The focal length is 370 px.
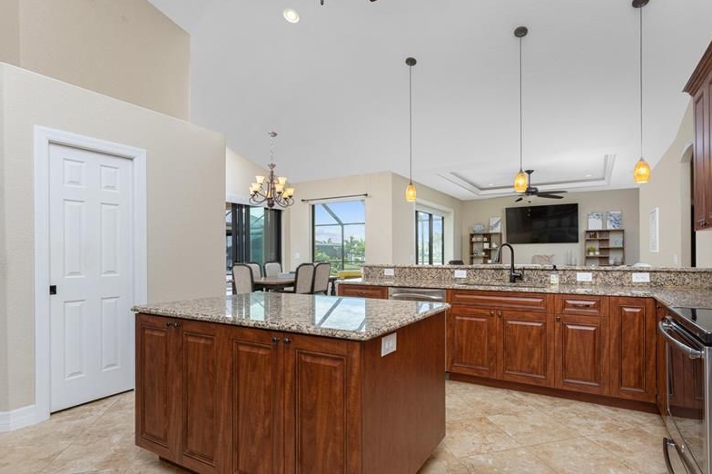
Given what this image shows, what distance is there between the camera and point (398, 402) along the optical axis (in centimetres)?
162

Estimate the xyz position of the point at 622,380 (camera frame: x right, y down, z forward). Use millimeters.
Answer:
(1908, 1028, 2483)

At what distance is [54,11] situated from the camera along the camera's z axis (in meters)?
3.15

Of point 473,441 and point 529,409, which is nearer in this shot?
point 473,441

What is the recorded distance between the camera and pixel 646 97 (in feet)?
14.1

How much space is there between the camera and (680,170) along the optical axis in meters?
4.29

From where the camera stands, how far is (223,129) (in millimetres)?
6328

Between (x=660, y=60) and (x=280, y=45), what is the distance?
13.6ft

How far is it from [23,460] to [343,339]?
2.16m

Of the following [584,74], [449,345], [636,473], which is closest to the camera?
[636,473]

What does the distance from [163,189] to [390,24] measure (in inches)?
108

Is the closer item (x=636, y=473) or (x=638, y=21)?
(x=636, y=473)

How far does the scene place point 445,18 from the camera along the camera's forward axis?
3.68m

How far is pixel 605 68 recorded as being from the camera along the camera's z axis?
3952 millimetres

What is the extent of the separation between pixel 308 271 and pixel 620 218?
7.84m

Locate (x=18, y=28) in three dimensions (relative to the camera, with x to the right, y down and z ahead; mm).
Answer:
(-2369, -1473, 2921)

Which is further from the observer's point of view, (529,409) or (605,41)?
(605,41)

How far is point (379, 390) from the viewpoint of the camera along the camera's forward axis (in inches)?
58.3

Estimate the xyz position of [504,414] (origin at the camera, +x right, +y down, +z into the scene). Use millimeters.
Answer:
(1059, 1255, 2525)

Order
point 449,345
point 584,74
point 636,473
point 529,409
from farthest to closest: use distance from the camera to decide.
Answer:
point 584,74, point 449,345, point 529,409, point 636,473

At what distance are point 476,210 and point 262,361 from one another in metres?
9.97

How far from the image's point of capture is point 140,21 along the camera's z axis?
380cm

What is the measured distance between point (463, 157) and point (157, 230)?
491 cm
